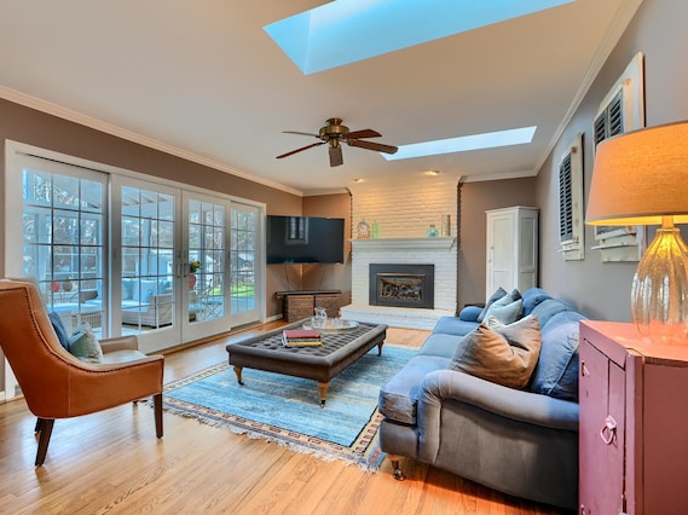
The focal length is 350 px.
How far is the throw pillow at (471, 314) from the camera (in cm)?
405.9
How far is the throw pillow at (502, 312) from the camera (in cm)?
305.9
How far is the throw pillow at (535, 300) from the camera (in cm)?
315.2
